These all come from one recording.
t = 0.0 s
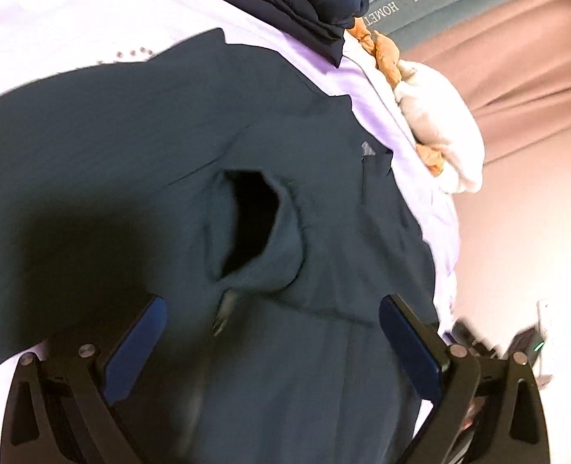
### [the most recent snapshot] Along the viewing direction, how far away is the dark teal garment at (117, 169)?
11.4 cm

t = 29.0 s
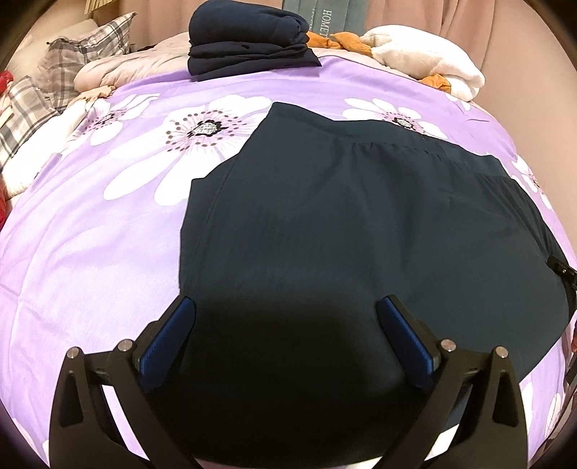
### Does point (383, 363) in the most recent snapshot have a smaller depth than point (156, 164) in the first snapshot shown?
yes

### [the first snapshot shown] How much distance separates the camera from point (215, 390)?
14.1 cm

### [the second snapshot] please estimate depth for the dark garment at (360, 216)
14.0 cm

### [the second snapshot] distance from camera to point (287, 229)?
13.1 cm

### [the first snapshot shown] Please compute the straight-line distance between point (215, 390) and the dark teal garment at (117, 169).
15.1 cm

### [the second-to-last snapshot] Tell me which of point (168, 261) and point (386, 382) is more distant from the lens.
point (386, 382)

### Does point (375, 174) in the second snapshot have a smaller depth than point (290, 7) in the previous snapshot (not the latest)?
yes

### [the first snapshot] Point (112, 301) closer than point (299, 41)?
yes

